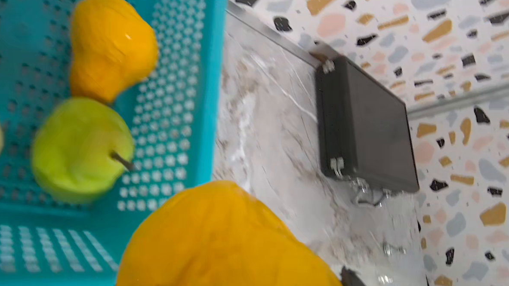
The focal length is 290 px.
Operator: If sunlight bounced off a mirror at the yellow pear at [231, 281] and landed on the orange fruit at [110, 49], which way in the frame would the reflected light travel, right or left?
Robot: left
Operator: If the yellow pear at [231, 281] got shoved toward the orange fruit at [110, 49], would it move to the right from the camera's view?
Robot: no
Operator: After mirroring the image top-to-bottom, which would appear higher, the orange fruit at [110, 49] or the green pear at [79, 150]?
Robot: the green pear
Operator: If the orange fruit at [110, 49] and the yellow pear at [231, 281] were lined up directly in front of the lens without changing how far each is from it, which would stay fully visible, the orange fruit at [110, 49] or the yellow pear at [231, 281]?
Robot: the yellow pear
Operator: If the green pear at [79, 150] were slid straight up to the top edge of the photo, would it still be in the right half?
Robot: no
